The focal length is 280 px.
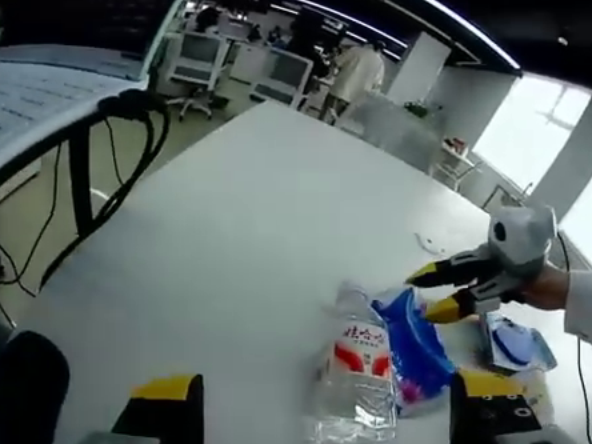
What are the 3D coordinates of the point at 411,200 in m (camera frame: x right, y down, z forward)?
(0.287, -0.058, 0.666)

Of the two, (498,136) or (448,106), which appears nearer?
(498,136)

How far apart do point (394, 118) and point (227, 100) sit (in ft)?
7.823

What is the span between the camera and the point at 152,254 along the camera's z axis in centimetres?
25.0

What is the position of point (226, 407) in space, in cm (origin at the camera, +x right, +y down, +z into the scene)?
(-5.4, 12.8, 16.3)

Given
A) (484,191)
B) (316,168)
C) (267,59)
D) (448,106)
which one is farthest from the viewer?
(448,106)

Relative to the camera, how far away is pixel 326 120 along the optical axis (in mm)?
2418

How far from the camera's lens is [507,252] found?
0.248 metres

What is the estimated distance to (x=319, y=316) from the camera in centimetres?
26.6

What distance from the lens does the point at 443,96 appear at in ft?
17.766

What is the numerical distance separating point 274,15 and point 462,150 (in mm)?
3360

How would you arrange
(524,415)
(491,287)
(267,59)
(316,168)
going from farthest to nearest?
(267,59)
(316,168)
(491,287)
(524,415)

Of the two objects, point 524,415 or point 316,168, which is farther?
point 316,168

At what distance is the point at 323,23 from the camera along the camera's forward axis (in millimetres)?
2635

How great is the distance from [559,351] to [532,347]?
217mm

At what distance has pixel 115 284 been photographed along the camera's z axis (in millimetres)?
206

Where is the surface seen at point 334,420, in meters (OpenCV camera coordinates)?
(0.022, 0.128, 0.149)

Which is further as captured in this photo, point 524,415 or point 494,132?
point 494,132

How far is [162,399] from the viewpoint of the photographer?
73mm

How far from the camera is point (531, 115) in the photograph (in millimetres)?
2755

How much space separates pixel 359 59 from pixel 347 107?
484 mm

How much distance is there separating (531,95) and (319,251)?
4.678m

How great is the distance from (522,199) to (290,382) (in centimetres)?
363.5
